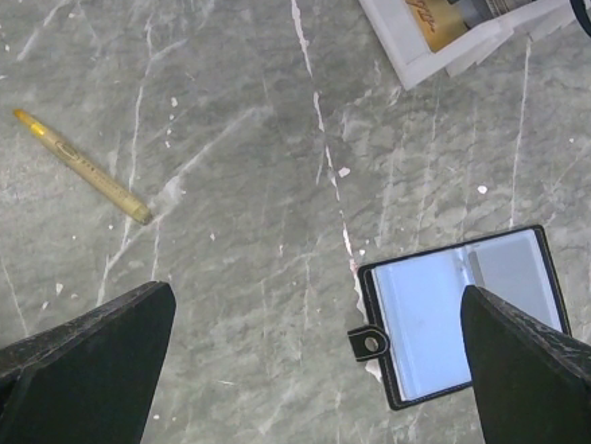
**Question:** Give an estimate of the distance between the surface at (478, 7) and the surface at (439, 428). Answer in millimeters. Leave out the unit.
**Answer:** 312

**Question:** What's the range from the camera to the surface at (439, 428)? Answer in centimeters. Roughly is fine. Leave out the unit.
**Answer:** 37

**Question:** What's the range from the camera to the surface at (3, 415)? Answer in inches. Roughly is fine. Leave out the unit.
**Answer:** 3

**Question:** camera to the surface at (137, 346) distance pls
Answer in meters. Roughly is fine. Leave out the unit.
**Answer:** 0.13

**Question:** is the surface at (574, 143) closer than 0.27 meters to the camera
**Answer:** no

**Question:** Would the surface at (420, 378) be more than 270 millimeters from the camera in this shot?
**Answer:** yes

